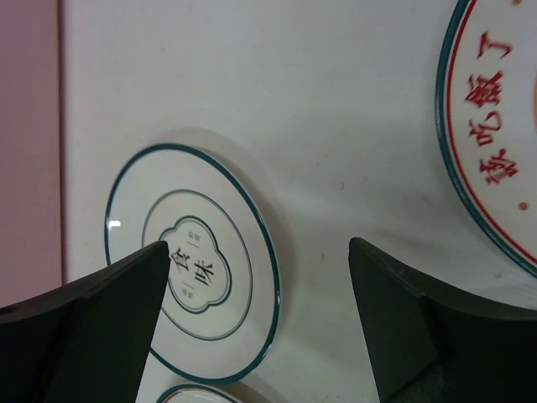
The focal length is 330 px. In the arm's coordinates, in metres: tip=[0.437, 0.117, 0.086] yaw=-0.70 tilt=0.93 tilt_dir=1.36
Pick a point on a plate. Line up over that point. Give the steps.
Plate: pixel (174, 195)
Going straight down, the gripper lands at: (313, 228)
Error right in the image ≈ -0.119 m
Error up in the image ≈ 0.019 m
Image right, in the arm's axes = (cos(yaw), sin(yaw)) = (cos(-0.70), sin(-0.70)) = (0.765, -0.644)
Image up, in the arm's axes = (-sin(yaw), cos(yaw)) = (0.644, 0.765)
Move = error right · image right + error up · image up = -0.119 · (0.765, -0.644) + 0.019 · (0.644, 0.765) = (-0.079, 0.091) m
Target = tip + move = (0.437, 0.117) + (-0.079, 0.091) = (0.358, 0.208) m
Distance to move = √((-0.079)² + 0.091²) = 0.121 m
Lined up to begin with (within 0.02 m)? 0.121 ≥ 0.02, so no
